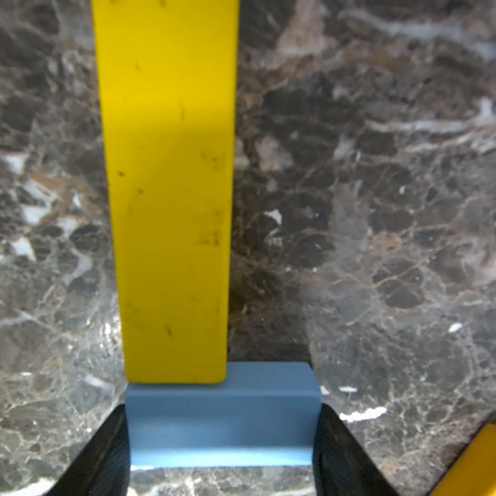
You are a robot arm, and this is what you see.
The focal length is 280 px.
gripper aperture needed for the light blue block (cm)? 2.6 cm
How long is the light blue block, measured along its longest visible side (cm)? 5.8 cm
